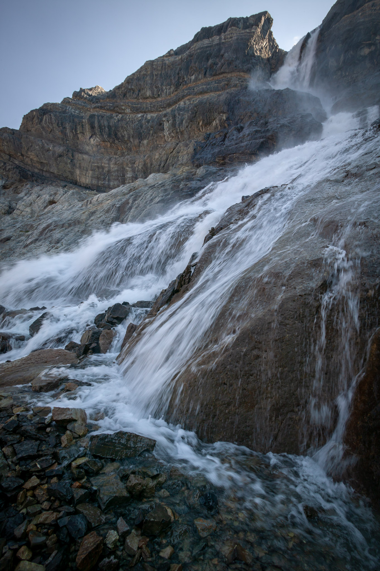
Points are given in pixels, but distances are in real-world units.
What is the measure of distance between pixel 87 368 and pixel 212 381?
2.91 metres

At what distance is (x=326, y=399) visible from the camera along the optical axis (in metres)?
2.77

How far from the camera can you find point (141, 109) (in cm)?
2922

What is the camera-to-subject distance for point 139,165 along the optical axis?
27.4 metres

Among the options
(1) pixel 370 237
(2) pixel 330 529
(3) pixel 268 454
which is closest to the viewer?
(2) pixel 330 529

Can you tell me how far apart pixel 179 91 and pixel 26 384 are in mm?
32645

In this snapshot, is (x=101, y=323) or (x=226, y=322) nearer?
(x=226, y=322)

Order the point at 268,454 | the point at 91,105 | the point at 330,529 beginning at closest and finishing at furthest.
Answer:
the point at 330,529 < the point at 268,454 < the point at 91,105

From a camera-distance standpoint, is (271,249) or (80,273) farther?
(80,273)

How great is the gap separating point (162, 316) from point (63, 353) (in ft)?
7.25

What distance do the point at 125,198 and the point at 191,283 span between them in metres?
15.1

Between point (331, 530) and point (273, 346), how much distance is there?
5.00ft

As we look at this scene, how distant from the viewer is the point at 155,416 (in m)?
3.48

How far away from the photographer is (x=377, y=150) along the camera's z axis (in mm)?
6277

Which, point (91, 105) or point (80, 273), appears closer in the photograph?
point (80, 273)

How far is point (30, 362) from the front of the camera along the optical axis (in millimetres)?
5270

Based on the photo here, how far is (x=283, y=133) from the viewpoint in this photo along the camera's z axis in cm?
1981

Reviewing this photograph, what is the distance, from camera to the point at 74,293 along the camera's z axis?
12117 millimetres

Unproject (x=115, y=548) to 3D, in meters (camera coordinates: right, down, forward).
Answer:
(-0.45, 1.61, 1.69)

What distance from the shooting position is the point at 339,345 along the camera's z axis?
2.88 metres

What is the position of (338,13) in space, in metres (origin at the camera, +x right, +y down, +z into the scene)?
(13.08, -24.05, 24.36)

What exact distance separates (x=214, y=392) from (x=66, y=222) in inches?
753

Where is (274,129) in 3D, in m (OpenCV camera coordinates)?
(6.19, -11.46, 20.22)
